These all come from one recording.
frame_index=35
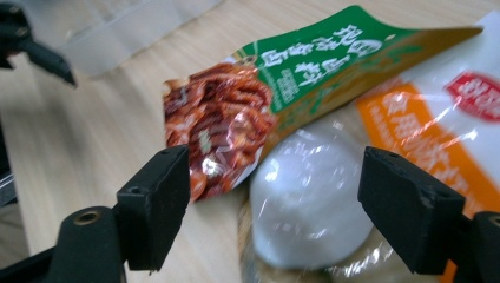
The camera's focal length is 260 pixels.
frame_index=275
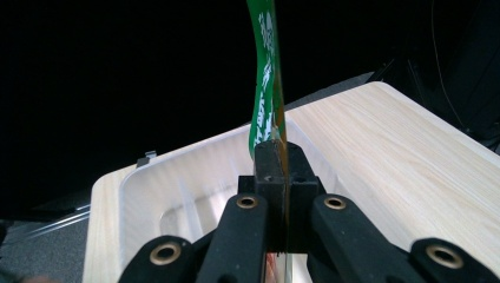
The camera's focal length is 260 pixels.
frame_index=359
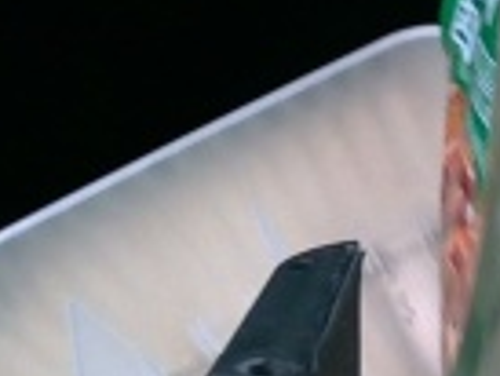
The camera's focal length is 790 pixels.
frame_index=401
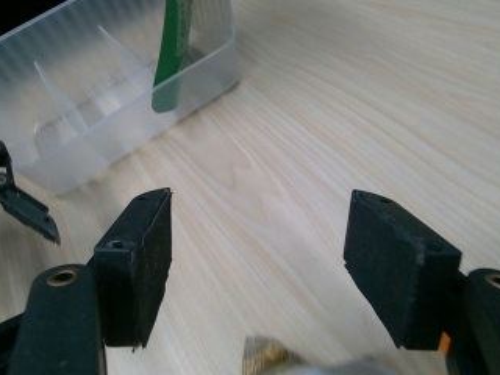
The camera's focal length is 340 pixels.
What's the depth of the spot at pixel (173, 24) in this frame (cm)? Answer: 25.1
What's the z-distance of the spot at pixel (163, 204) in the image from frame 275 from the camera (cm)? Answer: 37.0
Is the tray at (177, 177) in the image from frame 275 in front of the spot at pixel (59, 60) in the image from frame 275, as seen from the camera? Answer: yes
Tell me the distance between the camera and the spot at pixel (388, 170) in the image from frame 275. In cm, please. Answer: 38.1
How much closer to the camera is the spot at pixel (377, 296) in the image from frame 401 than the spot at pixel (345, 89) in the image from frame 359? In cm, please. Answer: 20.7
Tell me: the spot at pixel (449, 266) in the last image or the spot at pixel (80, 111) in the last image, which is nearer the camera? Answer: spot at pixel (449, 266) in the last image
